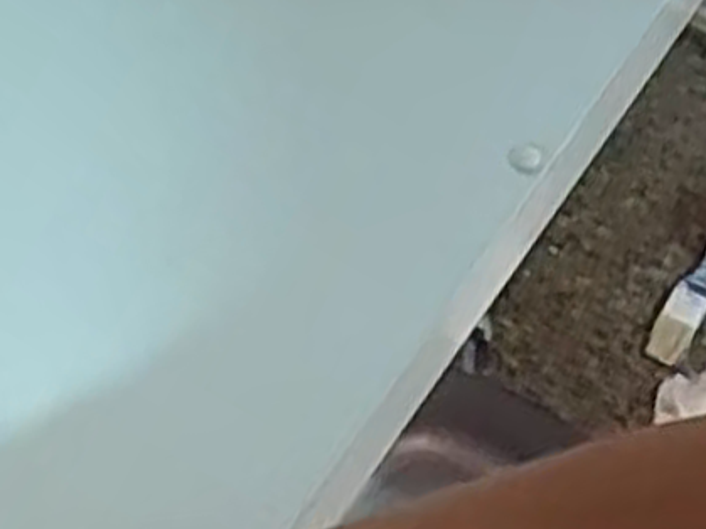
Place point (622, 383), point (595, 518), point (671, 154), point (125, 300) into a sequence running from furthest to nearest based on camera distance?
point (671, 154)
point (622, 383)
point (125, 300)
point (595, 518)

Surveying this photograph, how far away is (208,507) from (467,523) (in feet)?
1.238

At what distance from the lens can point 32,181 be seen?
634 millimetres

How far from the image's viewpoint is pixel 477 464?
137.1 centimetres

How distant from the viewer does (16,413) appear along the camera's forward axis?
664mm

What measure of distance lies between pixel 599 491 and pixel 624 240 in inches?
37.51

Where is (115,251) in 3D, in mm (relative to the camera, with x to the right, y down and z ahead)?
(-111, -5, 652)

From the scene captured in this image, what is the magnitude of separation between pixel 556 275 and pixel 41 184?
686 millimetres

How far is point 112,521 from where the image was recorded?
68.6 centimetres

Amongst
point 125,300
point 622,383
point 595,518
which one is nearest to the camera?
point 595,518

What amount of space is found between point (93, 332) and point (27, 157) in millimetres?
90

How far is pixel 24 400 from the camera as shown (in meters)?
0.662

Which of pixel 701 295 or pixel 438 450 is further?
pixel 438 450

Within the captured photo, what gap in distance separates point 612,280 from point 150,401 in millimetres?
653

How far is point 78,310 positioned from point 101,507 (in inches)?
4.08

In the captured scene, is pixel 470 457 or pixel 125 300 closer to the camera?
pixel 125 300

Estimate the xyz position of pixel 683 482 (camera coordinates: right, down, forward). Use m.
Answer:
(0.083, 0.055, 0.324)

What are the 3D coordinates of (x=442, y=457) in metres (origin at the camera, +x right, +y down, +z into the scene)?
(0.091, 0.198, 1.358)

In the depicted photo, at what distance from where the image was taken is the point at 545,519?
33.5 cm

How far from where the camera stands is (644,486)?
32.9 cm

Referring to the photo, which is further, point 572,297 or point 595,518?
point 572,297

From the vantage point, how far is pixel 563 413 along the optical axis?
3.891 feet

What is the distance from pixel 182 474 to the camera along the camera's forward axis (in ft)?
2.284
